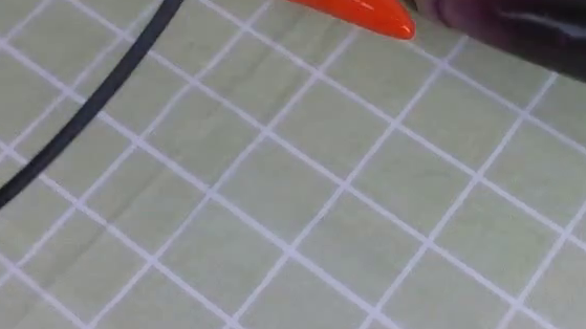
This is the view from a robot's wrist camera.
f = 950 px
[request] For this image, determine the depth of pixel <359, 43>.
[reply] 478 mm
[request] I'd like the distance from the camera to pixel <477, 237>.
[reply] 421 mm
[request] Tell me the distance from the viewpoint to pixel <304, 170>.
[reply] 450 mm
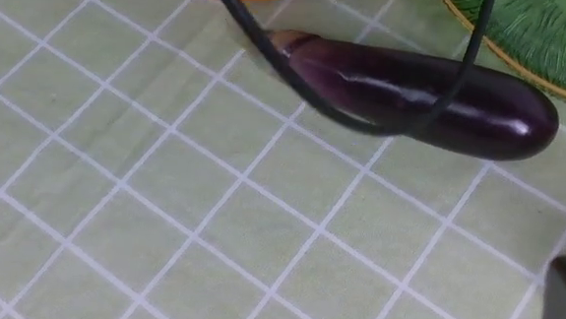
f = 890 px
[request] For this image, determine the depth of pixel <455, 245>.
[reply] 434 mm
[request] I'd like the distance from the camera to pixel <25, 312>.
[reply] 425 mm
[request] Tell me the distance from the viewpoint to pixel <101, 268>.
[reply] 434 mm
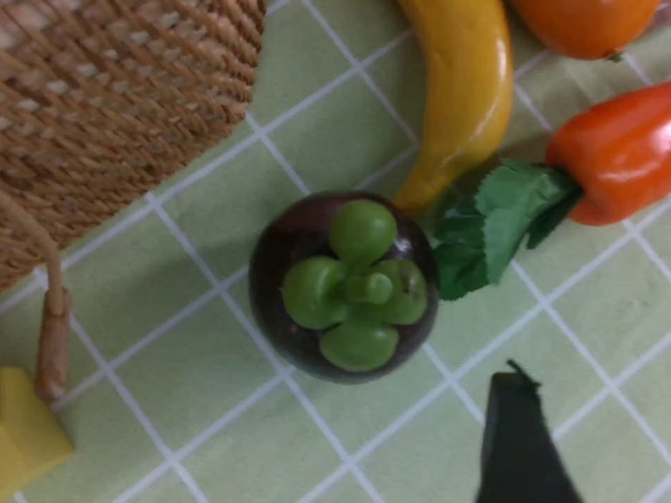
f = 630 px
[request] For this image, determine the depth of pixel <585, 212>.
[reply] 233 mm
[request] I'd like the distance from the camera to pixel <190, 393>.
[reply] 234 mm
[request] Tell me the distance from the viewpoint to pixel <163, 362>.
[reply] 236 mm
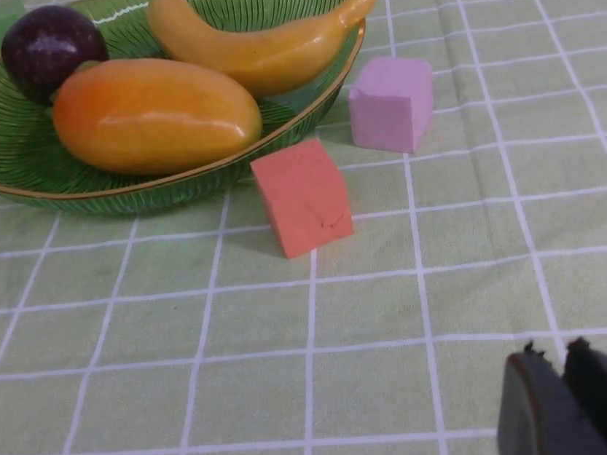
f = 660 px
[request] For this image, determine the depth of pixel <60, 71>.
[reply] 392 mm
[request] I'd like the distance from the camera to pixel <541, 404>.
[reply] 91 mm
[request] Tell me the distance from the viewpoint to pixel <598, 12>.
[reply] 416 mm
